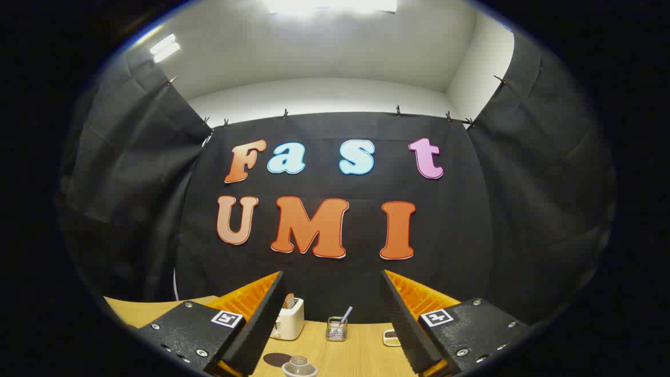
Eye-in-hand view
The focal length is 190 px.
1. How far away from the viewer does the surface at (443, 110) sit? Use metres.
Roughly 1.711 metres from the viewpoint.
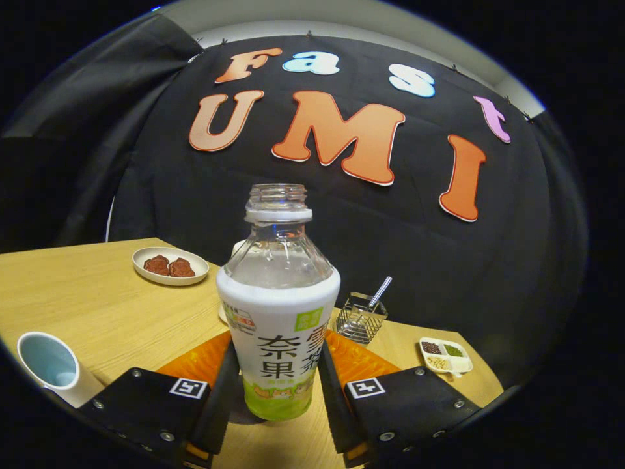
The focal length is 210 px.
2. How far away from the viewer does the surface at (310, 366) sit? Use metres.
Roughly 0.100 metres from the viewpoint.
